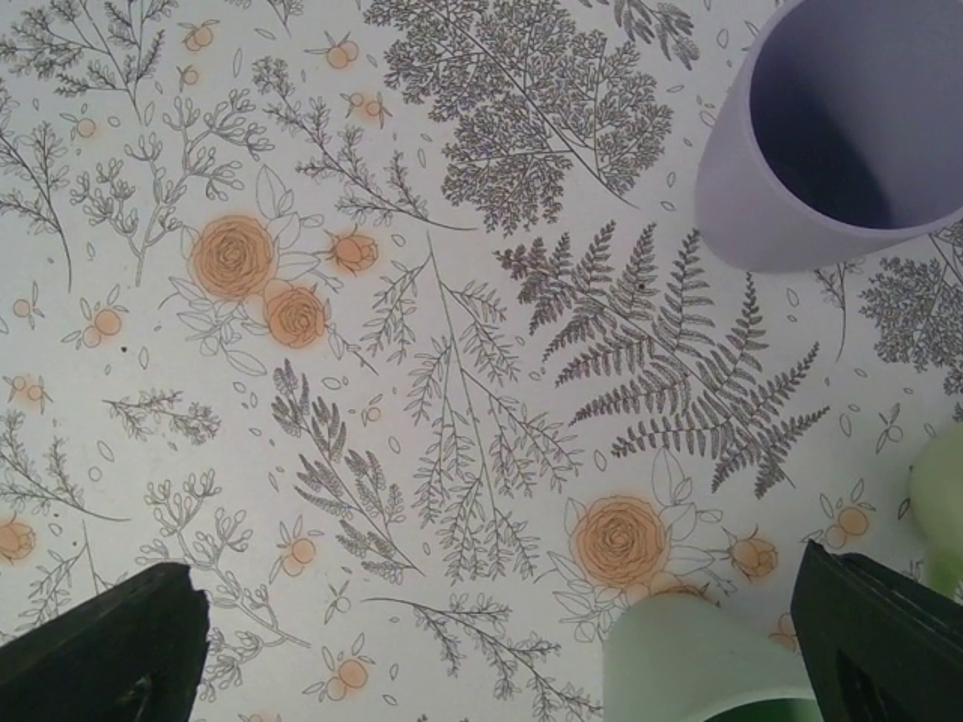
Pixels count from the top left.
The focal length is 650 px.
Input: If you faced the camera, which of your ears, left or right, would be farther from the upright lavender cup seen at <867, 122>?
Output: right
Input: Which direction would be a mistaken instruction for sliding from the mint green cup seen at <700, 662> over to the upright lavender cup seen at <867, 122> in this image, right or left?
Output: left
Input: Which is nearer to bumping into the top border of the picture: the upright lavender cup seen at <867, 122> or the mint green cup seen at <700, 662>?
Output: the upright lavender cup
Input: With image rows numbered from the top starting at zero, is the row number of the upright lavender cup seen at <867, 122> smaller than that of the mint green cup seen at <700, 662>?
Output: yes
